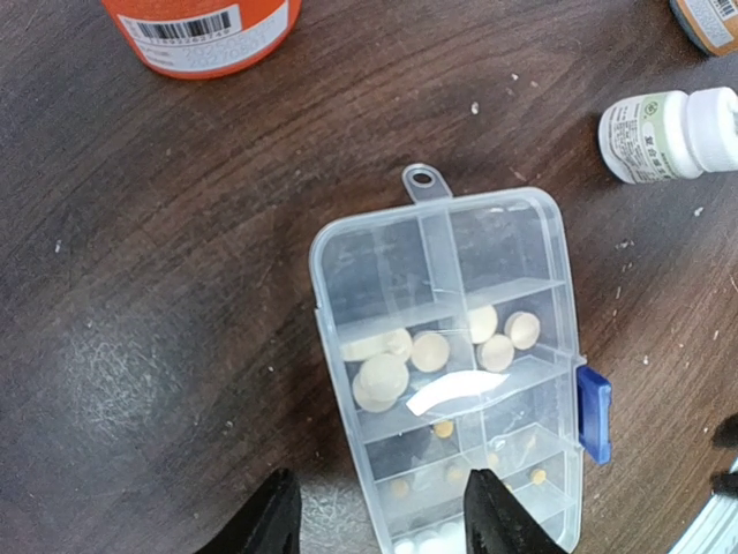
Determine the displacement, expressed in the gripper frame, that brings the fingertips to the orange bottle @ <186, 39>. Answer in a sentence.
In the end effector's own frame, reaching the orange bottle @ <186, 39> takes a move of 0.045 m to the left, 0.110 m up and 0.021 m forward.
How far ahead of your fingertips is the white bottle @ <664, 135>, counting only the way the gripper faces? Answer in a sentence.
Only counting the approach direction, the white bottle @ <664, 135> is forward of the fingertip plane by 0.038 m.
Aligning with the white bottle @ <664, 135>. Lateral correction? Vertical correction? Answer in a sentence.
To point right at the white bottle @ <664, 135>, I need to shift 0.085 m to the right and 0.092 m up.
